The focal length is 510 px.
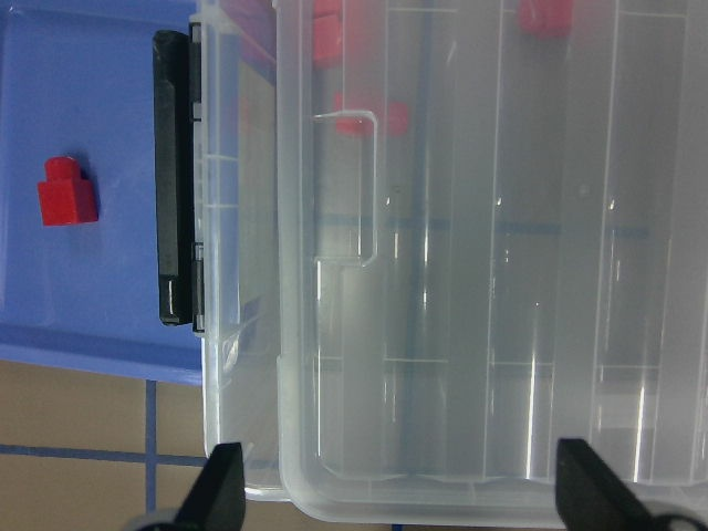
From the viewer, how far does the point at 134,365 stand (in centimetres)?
45.0

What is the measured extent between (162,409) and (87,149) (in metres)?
0.245

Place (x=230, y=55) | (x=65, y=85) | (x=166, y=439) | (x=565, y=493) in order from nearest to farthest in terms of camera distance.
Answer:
1. (x=565, y=493)
2. (x=230, y=55)
3. (x=65, y=85)
4. (x=166, y=439)

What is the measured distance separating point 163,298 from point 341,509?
16.4 centimetres

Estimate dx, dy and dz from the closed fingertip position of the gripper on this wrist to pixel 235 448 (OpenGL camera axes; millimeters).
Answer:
(-46, 8, 19)

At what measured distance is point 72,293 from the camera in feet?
1.535

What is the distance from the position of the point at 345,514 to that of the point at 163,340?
0.841ft

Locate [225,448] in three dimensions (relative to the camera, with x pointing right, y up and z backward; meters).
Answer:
(-0.036, -0.050, -0.141)

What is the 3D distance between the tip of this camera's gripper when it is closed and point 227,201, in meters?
0.189

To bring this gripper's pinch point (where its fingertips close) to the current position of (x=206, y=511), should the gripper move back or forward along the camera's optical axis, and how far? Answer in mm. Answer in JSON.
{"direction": "back", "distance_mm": 48}

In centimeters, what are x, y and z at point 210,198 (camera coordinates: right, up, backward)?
(-8.2, 3.9, -28.9)

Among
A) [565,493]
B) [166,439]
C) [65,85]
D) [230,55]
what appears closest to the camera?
[565,493]

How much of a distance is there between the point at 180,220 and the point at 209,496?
0.219 metres

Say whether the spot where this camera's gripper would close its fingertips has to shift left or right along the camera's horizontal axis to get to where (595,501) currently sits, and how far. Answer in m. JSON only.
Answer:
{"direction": "right", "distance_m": 0.044}

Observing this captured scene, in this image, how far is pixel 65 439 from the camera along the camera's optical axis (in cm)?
48.8

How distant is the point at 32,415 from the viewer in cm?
48.5

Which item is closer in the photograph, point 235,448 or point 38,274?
point 235,448

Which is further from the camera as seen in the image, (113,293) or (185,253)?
(113,293)

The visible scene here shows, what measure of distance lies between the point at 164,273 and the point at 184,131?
0.284ft

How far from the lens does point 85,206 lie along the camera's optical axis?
44.2 centimetres

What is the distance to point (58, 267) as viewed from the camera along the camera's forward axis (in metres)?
0.465

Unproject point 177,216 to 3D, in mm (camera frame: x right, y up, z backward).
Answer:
(-107, 31, -307)

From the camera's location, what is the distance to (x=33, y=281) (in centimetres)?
46.8

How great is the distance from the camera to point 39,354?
453 millimetres

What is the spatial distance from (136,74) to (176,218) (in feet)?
0.683

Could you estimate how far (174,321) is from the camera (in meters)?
0.315

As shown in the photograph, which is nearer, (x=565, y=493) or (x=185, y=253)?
(x=565, y=493)
